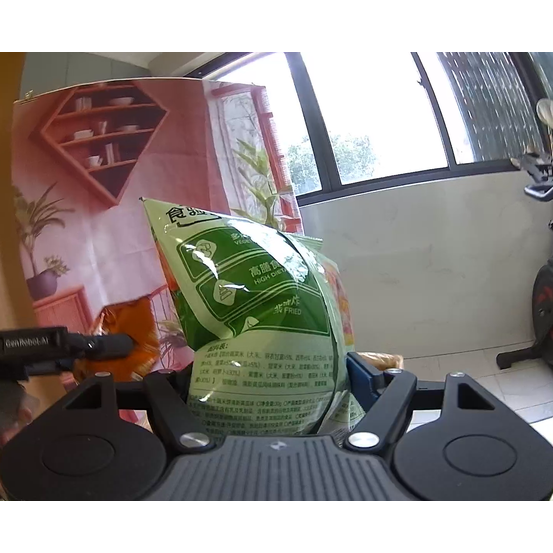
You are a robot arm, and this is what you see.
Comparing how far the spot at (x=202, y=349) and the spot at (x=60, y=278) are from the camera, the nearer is the spot at (x=202, y=349).
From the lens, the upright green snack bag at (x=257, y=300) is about 9.6 centimetres away.
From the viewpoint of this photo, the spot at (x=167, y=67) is 168.8 centimetres away.
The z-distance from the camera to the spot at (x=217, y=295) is 9.7 centimetres.
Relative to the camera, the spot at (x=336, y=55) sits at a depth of 141.4 centimetres.
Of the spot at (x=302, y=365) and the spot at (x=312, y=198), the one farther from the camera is the spot at (x=312, y=198).
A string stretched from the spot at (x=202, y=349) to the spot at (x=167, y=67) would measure 244.8 centimetres.
